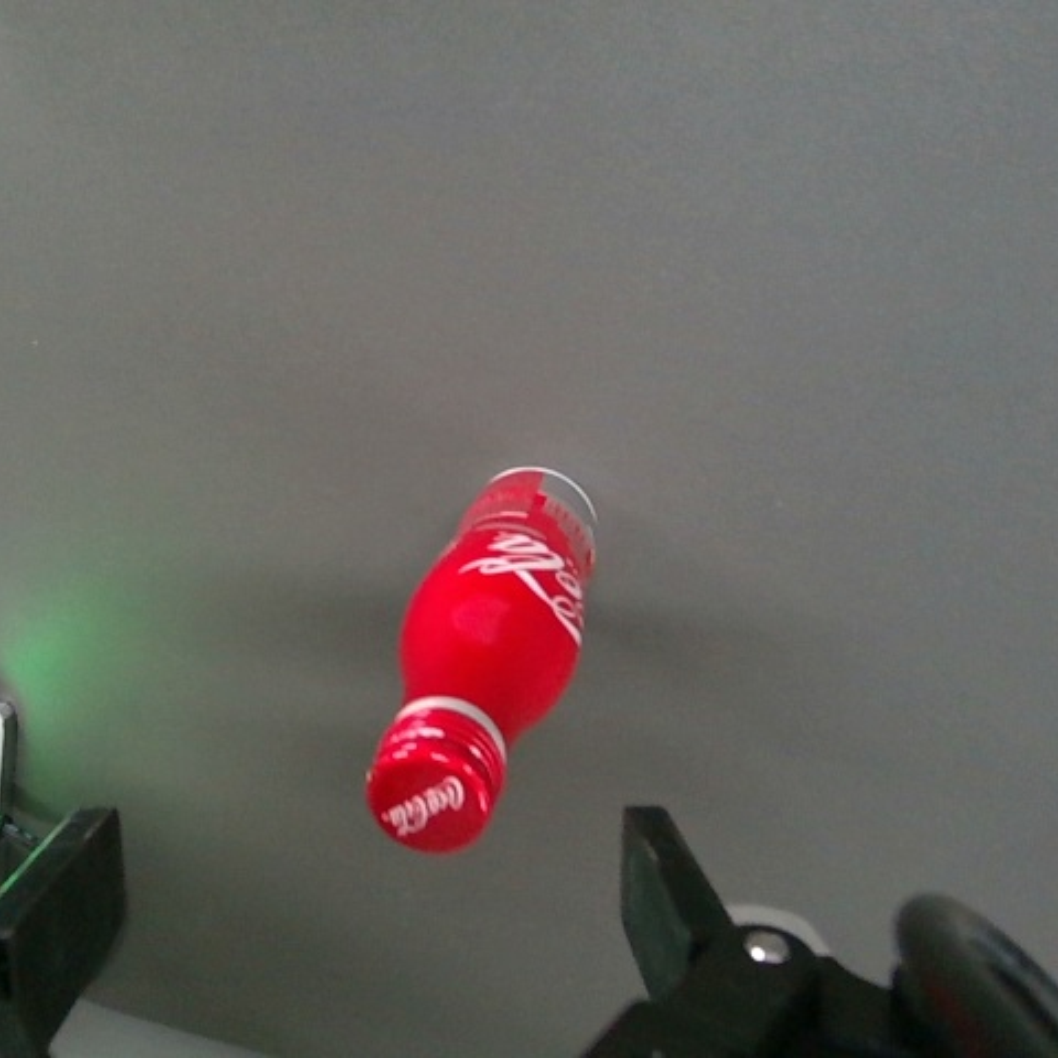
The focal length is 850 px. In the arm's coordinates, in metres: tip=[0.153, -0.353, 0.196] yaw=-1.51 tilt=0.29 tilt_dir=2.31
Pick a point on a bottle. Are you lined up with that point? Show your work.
Bottle: at (490, 633)
Spot straight below the gripper: (390, 761)
Offset right in the picture ≈ 0.013 m
Offset up in the picture ≈ 0.008 m
Picture right, in the arm's axes = (cos(yaw), sin(yaw)) = (cos(-1.51), sin(-1.51)) = (0.061, -0.998)
Picture up, in the arm's axes = (-sin(yaw), cos(yaw)) = (0.998, 0.061)
Move = offset right × picture right + offset up × picture up = 0.013 × (0.061, -0.998) + 0.008 × (0.998, 0.061) = (0.009, -0.012) m
Goal = tip + move = (0.153, -0.353) + (0.009, -0.012) = (0.162, -0.365) m
Distance to move = √(0.009² + (-0.012)²) = 0.015 m
Lined up (within 0.02 m)? 0.015 < 0.02, so yes
